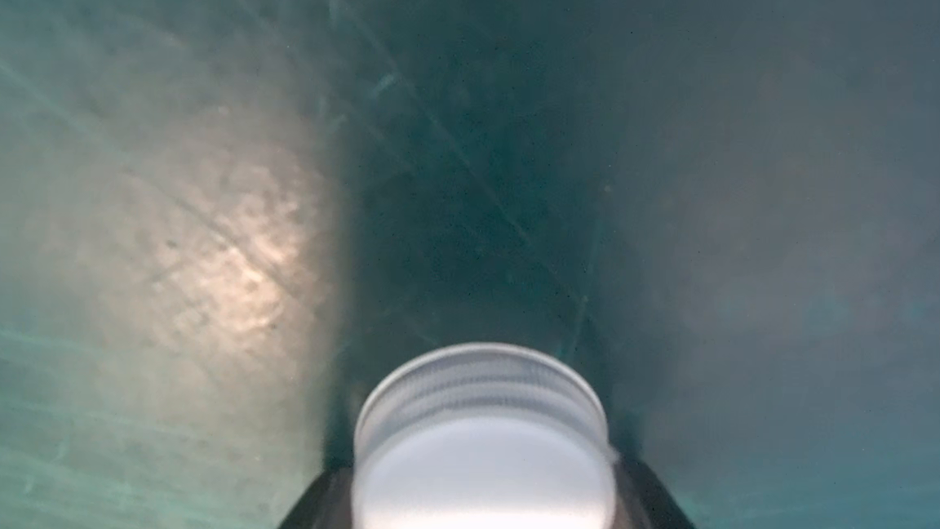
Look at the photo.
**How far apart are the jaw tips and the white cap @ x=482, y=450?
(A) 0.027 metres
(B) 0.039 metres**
A

